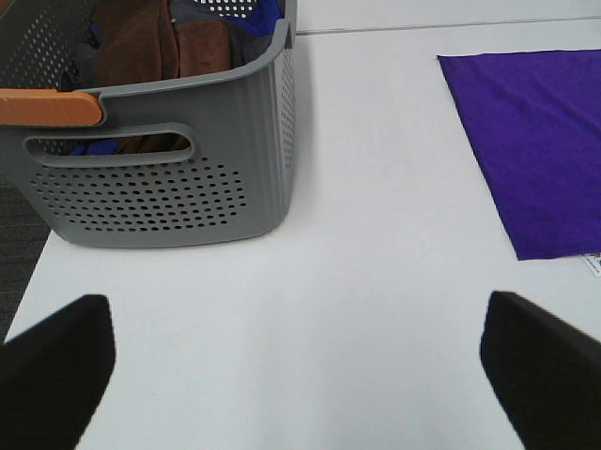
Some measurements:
<question>distance gripper fingertips→the basket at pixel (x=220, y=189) in inches? Number only.</question>
<answer>11</answer>
